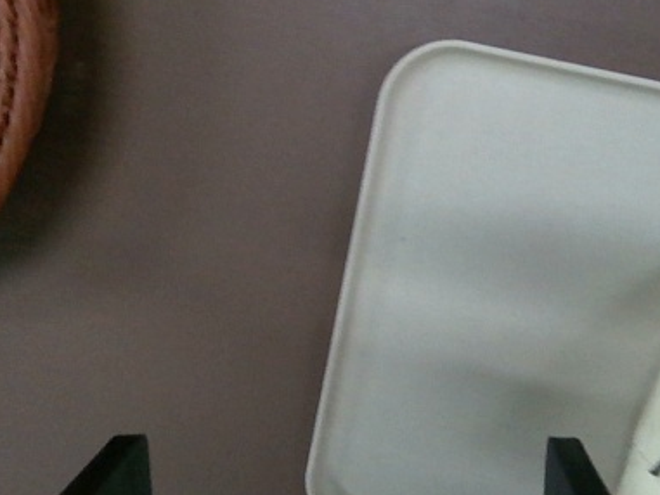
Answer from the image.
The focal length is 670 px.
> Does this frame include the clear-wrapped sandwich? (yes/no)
no
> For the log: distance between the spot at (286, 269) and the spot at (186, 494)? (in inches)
about 6.0 inches
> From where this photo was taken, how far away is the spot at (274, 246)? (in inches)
about 13.9 inches
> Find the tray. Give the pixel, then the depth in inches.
(504, 239), 12.4 inches
